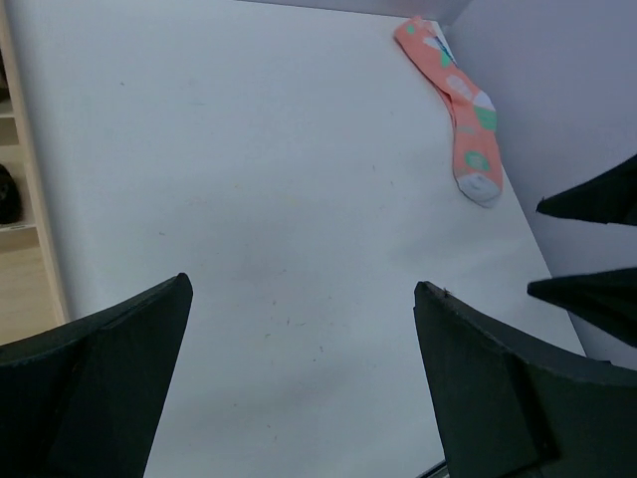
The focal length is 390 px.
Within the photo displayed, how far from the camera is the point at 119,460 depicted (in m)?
0.099

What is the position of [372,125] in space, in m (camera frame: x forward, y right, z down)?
(0.609, 0.087, -0.181)

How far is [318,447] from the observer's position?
42.7 cm

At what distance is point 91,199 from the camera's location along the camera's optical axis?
16.09 inches

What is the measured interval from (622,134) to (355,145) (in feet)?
1.325

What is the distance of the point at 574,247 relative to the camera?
67.0 centimetres

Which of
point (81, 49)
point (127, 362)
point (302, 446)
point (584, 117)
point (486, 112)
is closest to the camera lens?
point (127, 362)

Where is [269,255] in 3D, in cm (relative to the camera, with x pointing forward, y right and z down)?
(47.2, -5.8, 1.7)

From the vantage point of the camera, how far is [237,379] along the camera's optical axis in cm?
41.4

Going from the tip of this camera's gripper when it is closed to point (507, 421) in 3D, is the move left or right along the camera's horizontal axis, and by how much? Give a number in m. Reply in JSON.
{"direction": "right", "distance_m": 0.043}

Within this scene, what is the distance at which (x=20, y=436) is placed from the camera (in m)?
0.067

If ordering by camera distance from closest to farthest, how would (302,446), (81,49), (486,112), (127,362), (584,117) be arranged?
(127,362) < (302,446) < (81,49) < (584,117) < (486,112)

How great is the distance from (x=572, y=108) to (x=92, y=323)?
755mm

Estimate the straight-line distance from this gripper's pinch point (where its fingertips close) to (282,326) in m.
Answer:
0.315

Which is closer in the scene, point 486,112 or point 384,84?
point 384,84

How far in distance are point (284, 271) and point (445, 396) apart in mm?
369

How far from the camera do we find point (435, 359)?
0.405 ft

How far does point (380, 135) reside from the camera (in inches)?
23.98

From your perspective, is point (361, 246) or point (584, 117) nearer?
point (361, 246)

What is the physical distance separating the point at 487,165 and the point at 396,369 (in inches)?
15.21

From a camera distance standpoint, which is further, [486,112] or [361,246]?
[486,112]

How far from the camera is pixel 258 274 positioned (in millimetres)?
459

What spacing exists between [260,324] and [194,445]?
13.6cm

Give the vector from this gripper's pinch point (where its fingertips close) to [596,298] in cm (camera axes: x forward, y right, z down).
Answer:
(11.2, 19.6, 2.1)

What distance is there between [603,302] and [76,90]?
1.784ft

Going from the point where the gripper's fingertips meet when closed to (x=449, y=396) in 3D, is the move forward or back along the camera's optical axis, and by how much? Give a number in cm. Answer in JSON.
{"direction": "back", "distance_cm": 4.0}

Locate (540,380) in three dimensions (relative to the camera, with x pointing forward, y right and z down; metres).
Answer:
(0.065, 0.038, 0.024)
